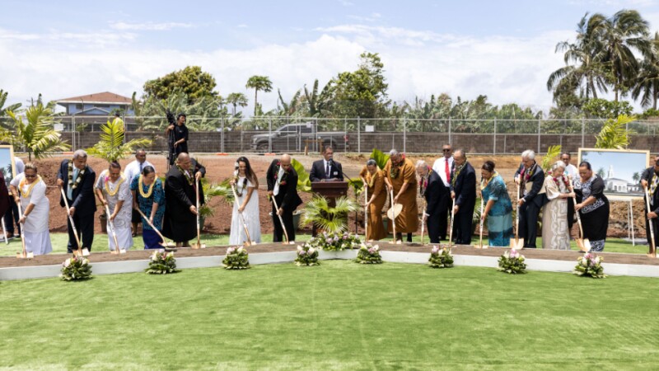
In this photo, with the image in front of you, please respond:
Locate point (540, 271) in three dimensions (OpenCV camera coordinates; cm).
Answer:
(288, 117, 929)

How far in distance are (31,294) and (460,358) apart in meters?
5.05

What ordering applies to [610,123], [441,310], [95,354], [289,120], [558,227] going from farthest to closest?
[289,120] > [610,123] > [558,227] > [441,310] > [95,354]

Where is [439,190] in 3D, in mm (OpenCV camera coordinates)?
(1923, 94, 11914)

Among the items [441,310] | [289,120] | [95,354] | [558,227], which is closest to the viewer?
[95,354]

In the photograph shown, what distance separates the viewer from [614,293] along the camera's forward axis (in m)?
7.76

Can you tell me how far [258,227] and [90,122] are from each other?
852 inches

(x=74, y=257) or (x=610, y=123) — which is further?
(x=610, y=123)

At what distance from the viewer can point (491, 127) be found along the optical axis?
96.5 feet

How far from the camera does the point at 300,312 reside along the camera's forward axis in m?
6.89

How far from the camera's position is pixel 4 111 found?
27.6 meters

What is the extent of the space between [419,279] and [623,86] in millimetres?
44666

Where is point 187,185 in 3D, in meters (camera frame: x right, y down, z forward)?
(-2.28, -0.01, 10.93)

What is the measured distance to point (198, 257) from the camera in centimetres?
964

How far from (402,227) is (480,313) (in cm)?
492

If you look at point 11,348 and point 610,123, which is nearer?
point 11,348

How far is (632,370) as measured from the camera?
5195mm

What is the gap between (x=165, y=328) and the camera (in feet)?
20.8

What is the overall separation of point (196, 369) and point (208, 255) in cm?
457

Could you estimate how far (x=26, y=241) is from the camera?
35.4 feet

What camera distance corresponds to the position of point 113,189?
10.7 m

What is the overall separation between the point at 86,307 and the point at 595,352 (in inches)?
196
